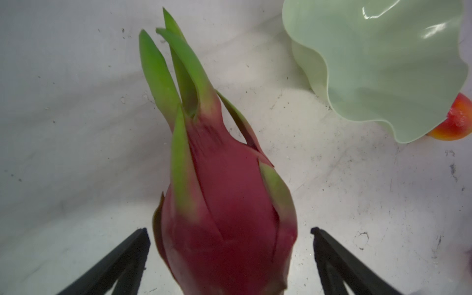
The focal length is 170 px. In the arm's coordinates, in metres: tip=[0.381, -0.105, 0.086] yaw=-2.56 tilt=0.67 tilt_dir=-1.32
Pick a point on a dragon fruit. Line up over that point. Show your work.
Dragon fruit: at (225, 217)
Where the gripper would land: (231, 241)
Gap right in the picture ≈ -0.007 m
Gap up in the picture ≈ 0.017 m
Picture right, in the arm's axes = (cos(yaw), sin(yaw)) = (cos(-2.56), sin(-2.56)) = (-0.836, -0.549)
Picture up, in the arm's axes = (-sin(yaw), cos(yaw)) = (0.549, -0.836)
Move = gap right × picture right + gap up × picture up = -0.007 × (-0.836, -0.549) + 0.017 × (0.549, -0.836) = (0.015, -0.010) m
New position = tip + move = (0.381, -0.105) + (0.015, -0.010) = (0.396, -0.115) m
Length of the move = √(0.015² + (-0.010)²) = 0.018 m
Lined up to begin with (within 0.02 m)? 0.018 < 0.02, so yes
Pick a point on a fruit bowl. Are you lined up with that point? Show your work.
Fruit bowl: at (376, 52)
Where the gripper would land: (231, 241)
Gap right in the picture ≈ 0.219 m
Gap up in the picture ≈ 0.186 m
Picture right, in the arm's axes = (cos(yaw), sin(yaw)) = (cos(-2.56), sin(-2.56)) = (-0.836, -0.549)
Picture up, in the arm's axes = (-sin(yaw), cos(yaw)) = (0.549, -0.836)
Move = gap right × picture right + gap up × picture up = 0.219 × (-0.836, -0.549) + 0.186 × (0.549, -0.836) = (-0.081, -0.276) m
New position = tip + move = (0.381, -0.105) + (-0.081, -0.276) = (0.300, -0.381) m
Length of the move = √((-0.081)² + (-0.276)²) = 0.288 m
Lined up (within 0.02 m)? 0.288 ≥ 0.02, so no
